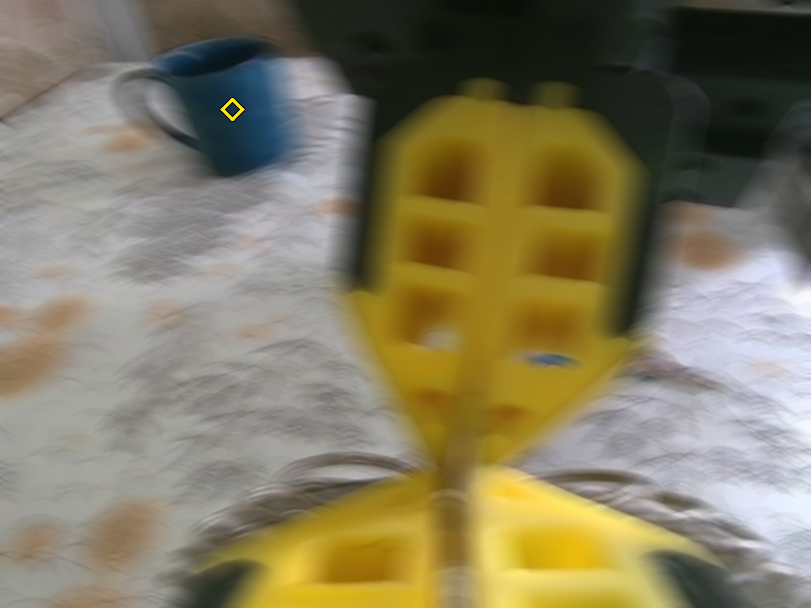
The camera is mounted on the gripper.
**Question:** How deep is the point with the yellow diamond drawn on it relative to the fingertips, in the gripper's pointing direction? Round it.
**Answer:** 37 cm

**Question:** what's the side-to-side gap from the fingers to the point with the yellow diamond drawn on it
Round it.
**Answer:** 16 cm left

